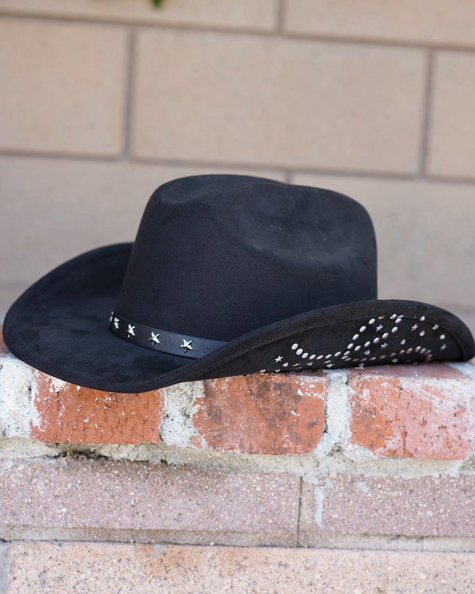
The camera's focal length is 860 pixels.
1. Please tell me the depth of the spot at pixel (x=115, y=188) as seen from the camera.
Somewhere near 122.4 cm.
2. Estimate the camera's range to the red brick at (x=261, y=414).
Maybe 62.2 cm.
3. What's the distance to the studded brim decoration at (x=371, y=346) from the camera position?
Depth: 62.5 cm.
